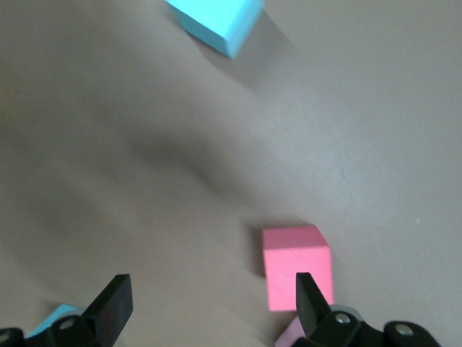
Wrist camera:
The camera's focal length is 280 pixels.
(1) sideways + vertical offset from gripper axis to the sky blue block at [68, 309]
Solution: 18.6 centimetres to the left and 12.1 centimetres down
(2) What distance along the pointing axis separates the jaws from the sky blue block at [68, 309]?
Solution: 15.8 centimetres
